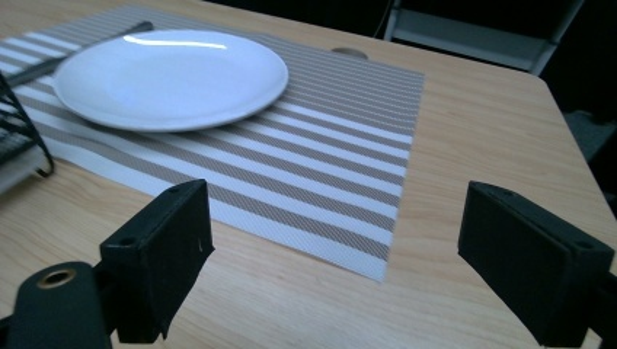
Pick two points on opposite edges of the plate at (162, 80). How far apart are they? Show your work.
Real span ~ 19.3 cm
Edge pixels: (54, 81), (287, 81)
Span in the image = 287 - 54 = 233 px
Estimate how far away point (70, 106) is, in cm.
23.4
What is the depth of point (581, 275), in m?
0.058
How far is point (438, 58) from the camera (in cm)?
43.2
